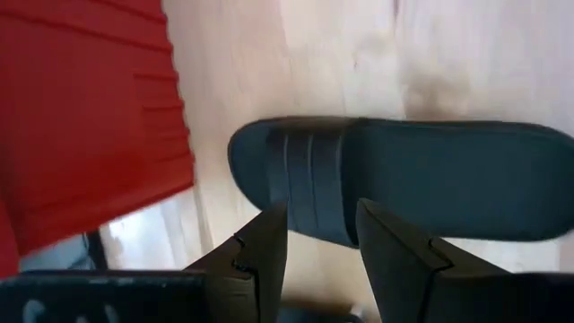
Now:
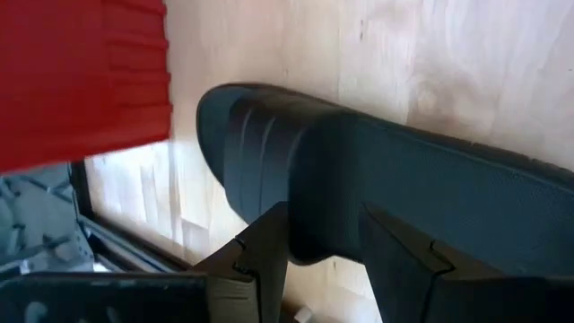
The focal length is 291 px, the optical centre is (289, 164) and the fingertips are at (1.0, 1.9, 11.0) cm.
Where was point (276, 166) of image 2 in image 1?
[326, 177]
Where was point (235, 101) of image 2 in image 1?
[269, 132]
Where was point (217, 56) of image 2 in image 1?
[232, 104]
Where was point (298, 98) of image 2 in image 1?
[320, 119]
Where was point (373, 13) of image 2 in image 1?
[360, 47]
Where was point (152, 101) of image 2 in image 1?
[176, 154]
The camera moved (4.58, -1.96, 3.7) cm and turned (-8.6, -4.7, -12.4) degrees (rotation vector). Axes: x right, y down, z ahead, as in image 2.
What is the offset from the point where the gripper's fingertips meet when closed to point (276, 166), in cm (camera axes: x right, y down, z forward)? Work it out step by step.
Match in image 1: (326, 177)
Lens distortion: small
Corrected for the turn = (326, 177) rotated by (8.6, 4.7, 12.4) degrees = (352, 144)
Parallax in x = 352 - 276 = 76 px
Pixels from centre = 352 - 289 = 63 px
Depth = (focal length * move right - pixels from centre * move ahead) / parallax = (291 * 4.58 - 63 * 3.7) / 76 = (1332.78 - 233.1) / 76 = 1099.68 / 76 = 14.5 cm
Right of the camera = (x - centre x) * depth / focal length = (276 - 289) * 14.5 / 291 = -0.6 cm
Down from the camera = (y - centre y) * depth / focal length = (166 - 164) * 14.5 / 291 = 0.1 cm
From the fingertips = (right, down, depth) - fingertips = (-0.6, 0.1, 14.5) - (1.0, 1.9, 11.0) = (-1.6, -1.8, 3.5) cm
If I closed now, would that point be between the fingertips? no
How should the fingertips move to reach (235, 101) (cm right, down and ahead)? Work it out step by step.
Match in image 1: (269, 132)
Lens distortion: small
Corrected for the turn = (269, 132) rotated by (8.6, 4.7, 12.4) degrees = (305, 86)
Parallax in x = 305 - 235 = 70 px
Pixels from centre = 305 - 289 = 16 px
Depth = (focal length * move right - pixels from centre * move ahead) / parallax = (291 * 4.58 - 16 * 3.7) / 70 = (1332.78 - 59.2) / 70 = 1273.58 / 70 = 18.2 cm
Right of the camera = (x - centre x) * depth / focal length = (235 - 289) * 18.2 / 291 = -3.4 cm
Down from the camera = (y - centre y) * depth / focal length = (101 - 164) * 18.2 / 291 = -3.9 cm
From the fingertips = (right, down, depth) - fingertips = (-3.4, -3.9, 18.2) - (1.0, 1.9, 11.0) = (-4.4, -5.8, 7.2) cm
If I closed now, would that point be between the fingertips? no
